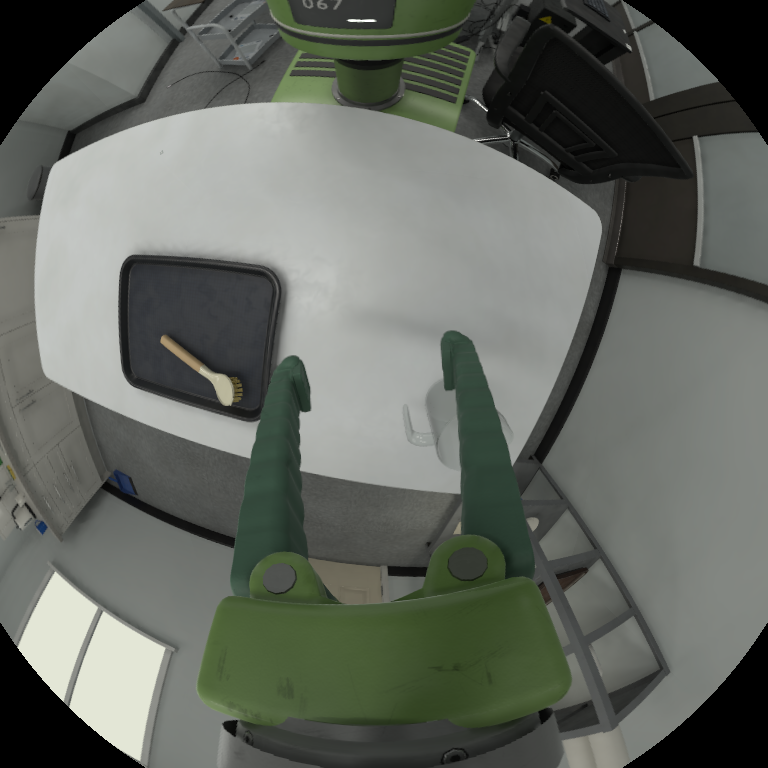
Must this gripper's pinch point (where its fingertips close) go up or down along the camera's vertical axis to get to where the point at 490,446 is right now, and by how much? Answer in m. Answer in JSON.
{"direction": "down", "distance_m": 0.039}

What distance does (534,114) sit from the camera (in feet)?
1.279

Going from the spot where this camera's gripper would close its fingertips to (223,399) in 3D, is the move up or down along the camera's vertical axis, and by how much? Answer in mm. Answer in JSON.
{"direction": "down", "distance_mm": 45}

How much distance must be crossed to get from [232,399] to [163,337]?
212 mm

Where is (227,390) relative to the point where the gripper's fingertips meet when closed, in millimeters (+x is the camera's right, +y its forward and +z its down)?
(-278, 211, 28)

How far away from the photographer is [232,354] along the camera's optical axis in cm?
46.2

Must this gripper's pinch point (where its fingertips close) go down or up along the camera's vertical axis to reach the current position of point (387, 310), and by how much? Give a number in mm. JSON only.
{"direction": "up", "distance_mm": 109}

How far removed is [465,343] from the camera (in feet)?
0.673

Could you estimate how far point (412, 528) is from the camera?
179.0 cm

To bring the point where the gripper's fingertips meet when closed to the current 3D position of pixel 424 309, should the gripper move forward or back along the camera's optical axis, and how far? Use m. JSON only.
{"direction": "forward", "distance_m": 0.223}

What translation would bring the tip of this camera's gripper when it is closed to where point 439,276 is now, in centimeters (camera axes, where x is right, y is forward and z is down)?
(10.4, 20.1, -16.7)

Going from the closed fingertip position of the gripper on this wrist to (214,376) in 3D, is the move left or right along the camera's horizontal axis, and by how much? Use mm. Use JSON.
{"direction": "left", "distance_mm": 313}

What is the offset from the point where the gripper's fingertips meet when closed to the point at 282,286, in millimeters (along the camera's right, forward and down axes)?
(-165, 192, -151)

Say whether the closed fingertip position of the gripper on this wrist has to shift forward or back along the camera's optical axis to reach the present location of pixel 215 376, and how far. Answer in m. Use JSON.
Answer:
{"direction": "forward", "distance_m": 0.217}

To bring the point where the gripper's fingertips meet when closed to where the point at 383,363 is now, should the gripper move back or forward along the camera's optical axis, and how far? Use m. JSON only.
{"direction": "forward", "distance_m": 0.258}

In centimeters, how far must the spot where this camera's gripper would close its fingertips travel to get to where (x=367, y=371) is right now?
26.4

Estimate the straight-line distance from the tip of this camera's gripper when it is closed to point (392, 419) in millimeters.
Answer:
319

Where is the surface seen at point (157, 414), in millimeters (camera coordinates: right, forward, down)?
(-557, 505, 75)
